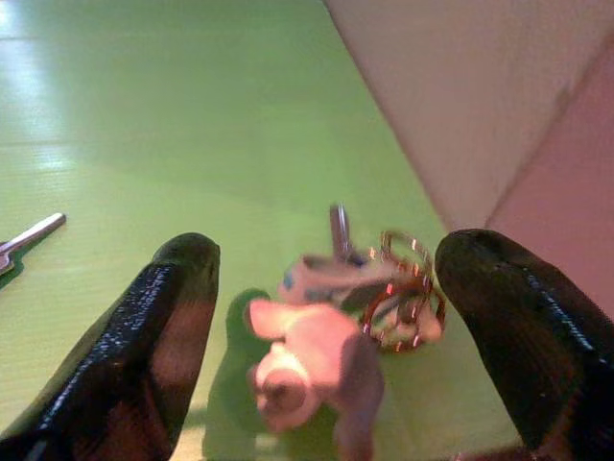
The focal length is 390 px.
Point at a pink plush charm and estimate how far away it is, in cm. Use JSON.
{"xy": [320, 360], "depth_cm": 10.3}
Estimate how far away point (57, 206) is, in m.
0.163
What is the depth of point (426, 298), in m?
0.130
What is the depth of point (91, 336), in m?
0.062
